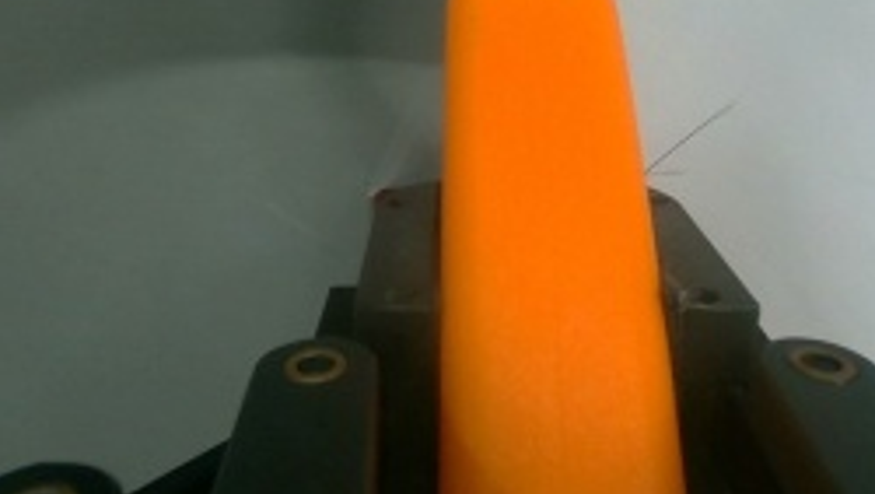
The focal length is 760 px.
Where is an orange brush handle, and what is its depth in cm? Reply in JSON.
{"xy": [561, 457], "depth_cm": 6.9}
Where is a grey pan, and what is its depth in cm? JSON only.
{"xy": [61, 141], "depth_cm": 17.6}
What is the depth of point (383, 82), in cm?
18.2
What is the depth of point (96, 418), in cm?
14.6
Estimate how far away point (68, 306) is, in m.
0.16
